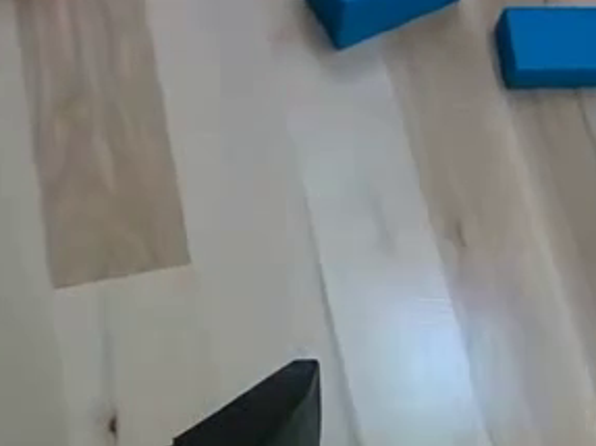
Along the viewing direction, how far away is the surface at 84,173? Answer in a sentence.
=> The distance from the camera to the surface at 84,173 comes out to 9.9 inches.
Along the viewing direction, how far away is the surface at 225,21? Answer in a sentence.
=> The distance from the camera to the surface at 225,21 comes out to 10.8 inches.
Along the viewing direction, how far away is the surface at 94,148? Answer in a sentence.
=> The distance from the camera to the surface at 94,148 comes out to 10.0 inches.
